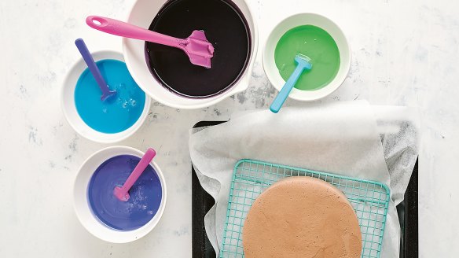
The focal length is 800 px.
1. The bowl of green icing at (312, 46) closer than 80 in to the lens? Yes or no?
Yes.
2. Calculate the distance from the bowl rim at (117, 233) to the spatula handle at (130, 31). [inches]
Approx. 15 in.
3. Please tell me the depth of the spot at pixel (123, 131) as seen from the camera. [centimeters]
Approx. 137 cm.
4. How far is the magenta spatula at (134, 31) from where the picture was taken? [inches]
Approx. 47 in.
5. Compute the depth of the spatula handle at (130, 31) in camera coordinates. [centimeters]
Approx. 120 cm.
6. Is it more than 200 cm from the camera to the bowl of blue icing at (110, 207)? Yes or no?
No.
